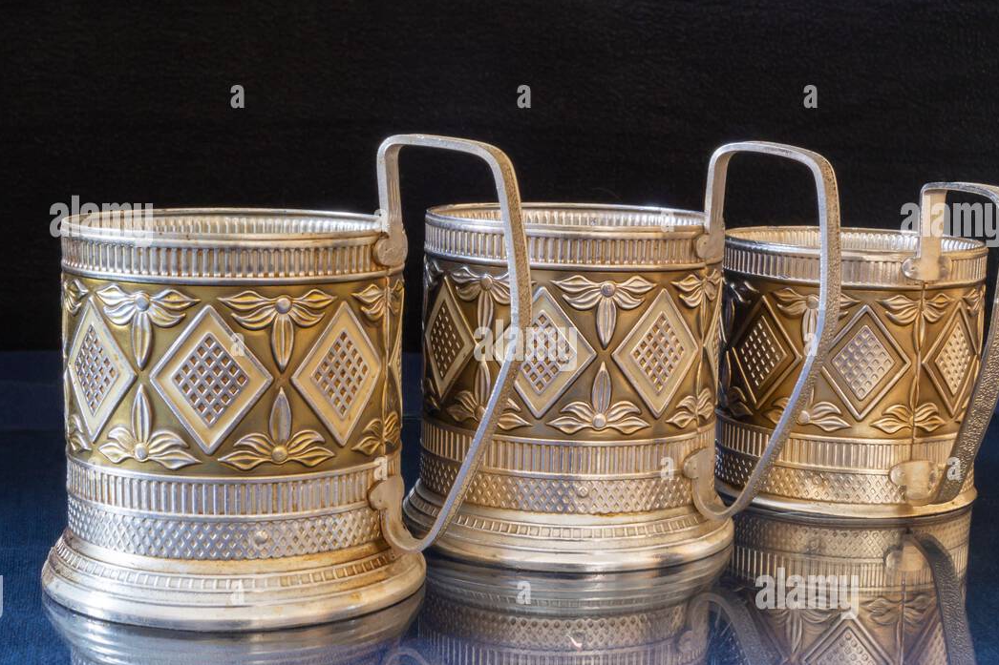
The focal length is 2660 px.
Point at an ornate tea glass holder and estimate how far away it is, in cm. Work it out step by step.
Pixel: (247, 410)
Endpoints: (136, 622), (400, 135)
Span in the image = sqrt((400 - 136)^2 + (622 - 135)^2) = 554 px
Real span ≈ 11.6 cm
Depth = focal length * real span / span in the image = 2660 * 11.6 / 554 = 55.7 cm
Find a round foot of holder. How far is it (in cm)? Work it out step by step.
Pixel: (225, 588)
Endpoints: (42, 588), (414, 588)
Span in the image = 414 - 42 = 372 px
Real span ≈ 7.8 cm
Depth = focal length * real span / span in the image = 2660 * 7.8 / 372 = 55.8 cm
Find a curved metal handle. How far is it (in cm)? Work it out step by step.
Pixel: (514, 332)
Endpoints: (429, 544), (462, 138)
Span in the image = sqrt((462 - 429)^2 + (544 - 138)^2) = 407 px
Real span ≈ 8.6 cm
Depth = focal length * real span / span in the image = 2660 * 8.6 / 407 = 56.2 cm
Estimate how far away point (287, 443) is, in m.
0.558
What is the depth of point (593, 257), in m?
0.595
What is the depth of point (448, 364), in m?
0.614
